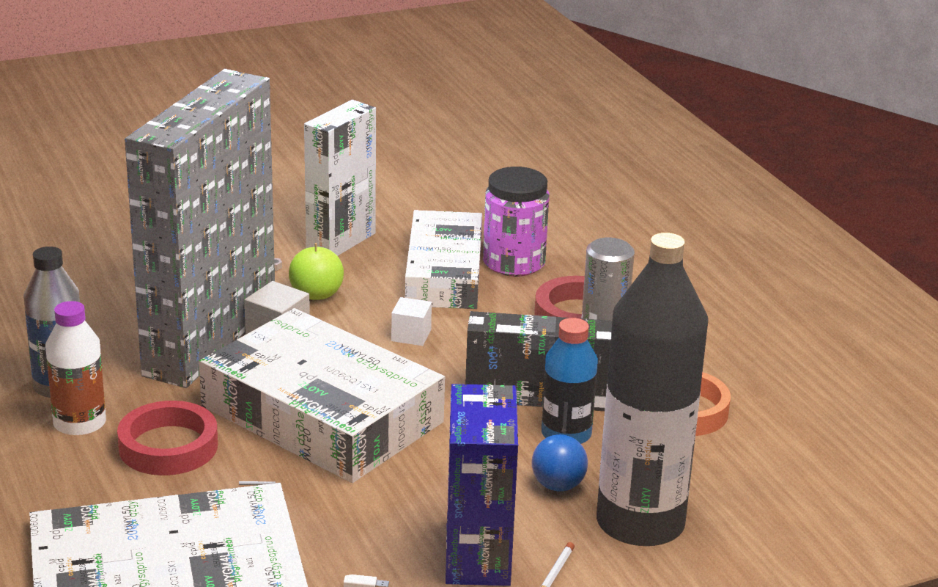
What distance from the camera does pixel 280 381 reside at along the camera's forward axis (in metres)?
1.860

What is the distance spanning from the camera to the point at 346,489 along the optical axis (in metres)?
1.797

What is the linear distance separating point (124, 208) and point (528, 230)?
54.2 cm

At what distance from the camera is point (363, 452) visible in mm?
1803

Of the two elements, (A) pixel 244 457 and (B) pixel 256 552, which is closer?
(B) pixel 256 552

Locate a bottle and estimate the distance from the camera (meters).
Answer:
(570,383), 1.839 meters

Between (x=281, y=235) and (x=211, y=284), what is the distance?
1.058 feet

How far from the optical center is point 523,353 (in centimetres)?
190.7

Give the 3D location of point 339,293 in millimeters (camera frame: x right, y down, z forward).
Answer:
(-155, 0, 2140)

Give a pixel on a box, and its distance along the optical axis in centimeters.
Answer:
[444,259], 213.7 centimeters

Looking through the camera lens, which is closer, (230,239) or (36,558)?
(36,558)

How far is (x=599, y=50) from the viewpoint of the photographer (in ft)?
9.311

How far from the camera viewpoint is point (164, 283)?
1893 millimetres

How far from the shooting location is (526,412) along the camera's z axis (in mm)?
1930

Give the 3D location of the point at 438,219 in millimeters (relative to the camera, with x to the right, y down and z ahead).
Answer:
(-38, -91, 2225)

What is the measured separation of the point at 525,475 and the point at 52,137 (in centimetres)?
100.5

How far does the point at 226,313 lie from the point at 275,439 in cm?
20.3

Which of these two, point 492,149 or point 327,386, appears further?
point 492,149

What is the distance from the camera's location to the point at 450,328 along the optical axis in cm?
207.8
